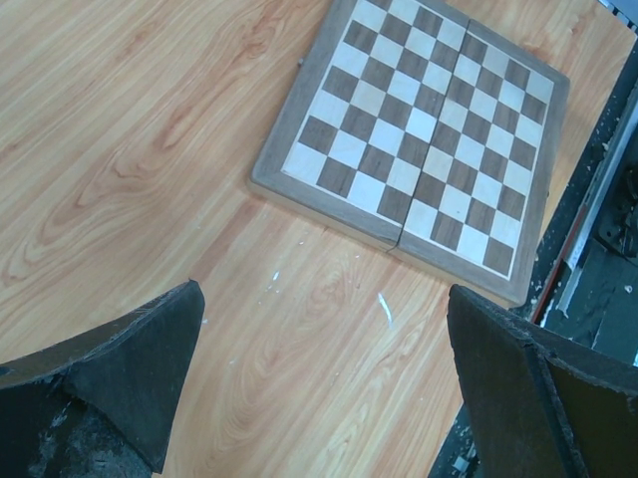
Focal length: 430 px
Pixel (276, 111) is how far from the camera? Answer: Approx. 416 mm.
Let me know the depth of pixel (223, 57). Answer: Approx. 414 mm.
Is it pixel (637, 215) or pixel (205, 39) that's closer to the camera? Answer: Pixel (205, 39).
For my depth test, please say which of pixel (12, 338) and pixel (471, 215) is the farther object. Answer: Pixel (471, 215).
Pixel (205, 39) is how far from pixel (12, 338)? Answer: Approx. 304 mm.
